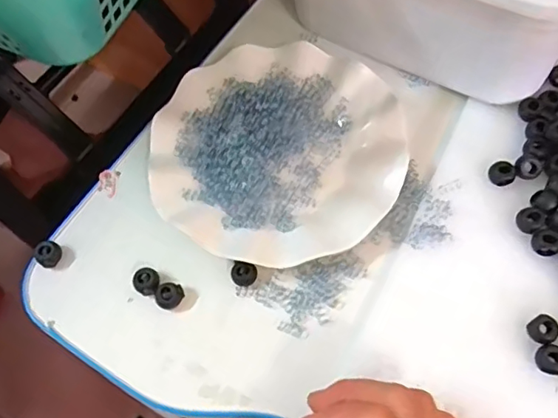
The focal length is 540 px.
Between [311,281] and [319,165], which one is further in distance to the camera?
[319,165]

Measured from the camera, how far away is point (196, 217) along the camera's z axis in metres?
0.378

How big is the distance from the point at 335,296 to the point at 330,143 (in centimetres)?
11.9

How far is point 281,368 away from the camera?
0.349 meters

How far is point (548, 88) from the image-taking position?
417 mm

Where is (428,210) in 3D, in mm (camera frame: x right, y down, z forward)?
(104, 1, 380)

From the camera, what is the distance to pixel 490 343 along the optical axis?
341 mm

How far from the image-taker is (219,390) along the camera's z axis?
345 mm

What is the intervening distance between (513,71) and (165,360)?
1.037 feet

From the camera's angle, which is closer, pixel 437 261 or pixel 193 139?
pixel 437 261

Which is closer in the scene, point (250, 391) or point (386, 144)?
point (250, 391)

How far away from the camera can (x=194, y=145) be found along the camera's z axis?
406 millimetres

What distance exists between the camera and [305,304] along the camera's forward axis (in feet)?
1.198

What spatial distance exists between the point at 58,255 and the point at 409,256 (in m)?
0.247

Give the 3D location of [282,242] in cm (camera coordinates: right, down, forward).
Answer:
(0.3, 2.3, 37.5)

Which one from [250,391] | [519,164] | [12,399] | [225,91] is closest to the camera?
[250,391]

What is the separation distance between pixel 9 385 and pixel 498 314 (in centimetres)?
97.8

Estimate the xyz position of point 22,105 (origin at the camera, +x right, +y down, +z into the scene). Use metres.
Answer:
(-0.246, -0.099, 0.518)

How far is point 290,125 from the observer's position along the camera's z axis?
0.413m

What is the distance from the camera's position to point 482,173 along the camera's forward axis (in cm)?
39.2

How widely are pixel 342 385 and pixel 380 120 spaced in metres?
0.201

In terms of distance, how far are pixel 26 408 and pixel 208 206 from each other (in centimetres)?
87.1

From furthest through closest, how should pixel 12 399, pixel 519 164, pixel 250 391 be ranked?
pixel 12 399, pixel 519 164, pixel 250 391
